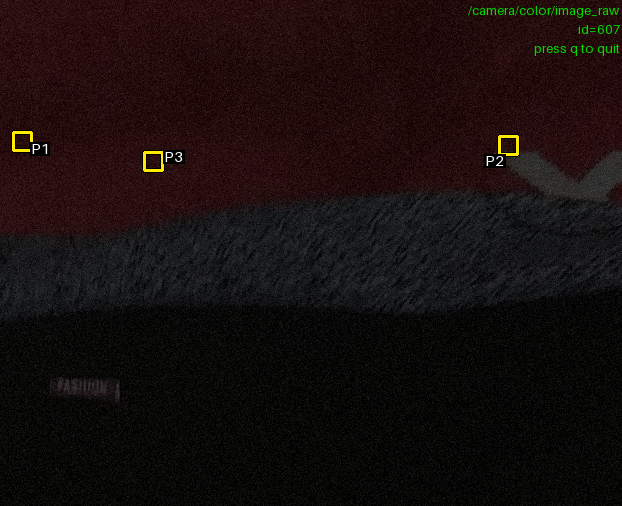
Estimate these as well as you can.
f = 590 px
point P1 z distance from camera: 26 centimeters
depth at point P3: 25 centimeters
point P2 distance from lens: 24 centimeters
